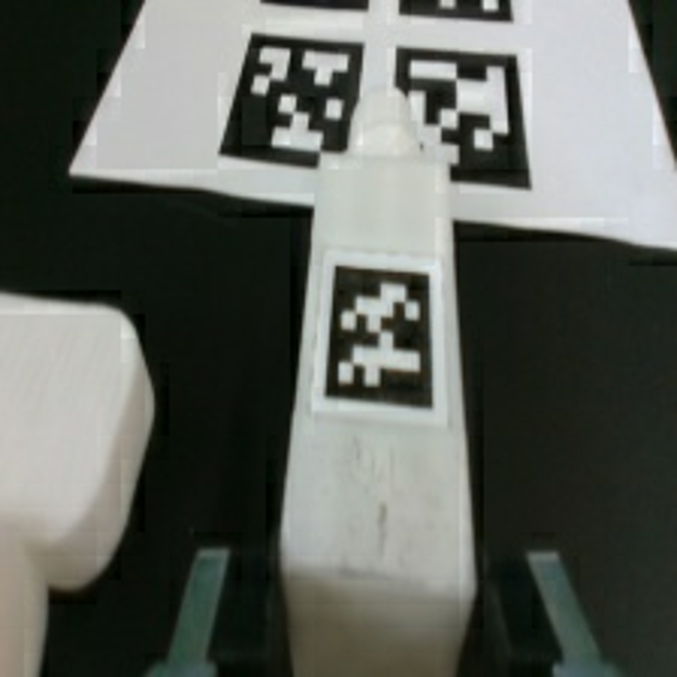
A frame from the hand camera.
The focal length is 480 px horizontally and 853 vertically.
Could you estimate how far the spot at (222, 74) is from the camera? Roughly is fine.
Approximately 19 cm.
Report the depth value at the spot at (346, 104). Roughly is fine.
Approximately 18 cm.
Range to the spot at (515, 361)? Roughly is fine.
Approximately 13 cm.
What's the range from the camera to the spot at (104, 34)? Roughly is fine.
Approximately 21 cm.
